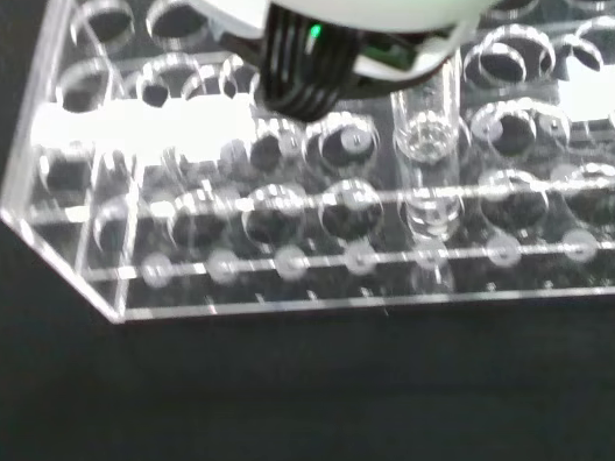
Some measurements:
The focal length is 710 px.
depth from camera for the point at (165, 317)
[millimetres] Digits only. 247
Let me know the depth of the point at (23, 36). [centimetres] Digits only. 31.9
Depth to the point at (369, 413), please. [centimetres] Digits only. 22.3
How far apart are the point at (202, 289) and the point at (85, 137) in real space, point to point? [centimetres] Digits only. 6.6
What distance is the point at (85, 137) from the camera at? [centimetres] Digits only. 21.3
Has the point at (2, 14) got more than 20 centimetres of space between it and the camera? yes
